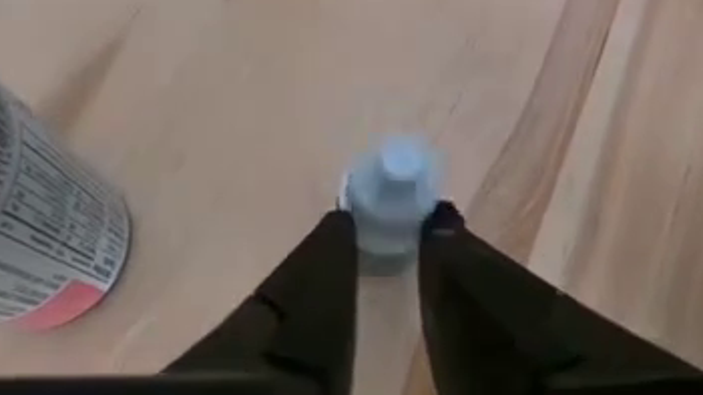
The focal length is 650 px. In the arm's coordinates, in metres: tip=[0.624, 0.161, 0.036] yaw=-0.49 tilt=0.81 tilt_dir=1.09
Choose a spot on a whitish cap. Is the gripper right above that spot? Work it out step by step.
Whitish cap: at (390, 187)
Spot straight below the gripper: (388, 252)
Error right in the picture ≈ 0.000 m
Error up in the picture ≈ 0.008 m
Picture right, in the arm's axes = (cos(yaw), sin(yaw)) = (cos(-0.49), sin(-0.49)) = (0.882, -0.471)
Picture up, in the arm's axes = (-sin(yaw), cos(yaw)) = (0.471, 0.882)
Move = error right × picture right + error up × picture up = 0.000 × (0.882, -0.471) + 0.008 × (0.471, 0.882) = (0.004, 0.007) m
Goal = tip + move = (0.624, 0.161) + (0.004, 0.007) = (0.628, 0.168) m
Distance to move = √(0.004² + 0.007²) = 0.008 m
Lined up (within 0.02 m)? 0.008 < 0.02, so yes
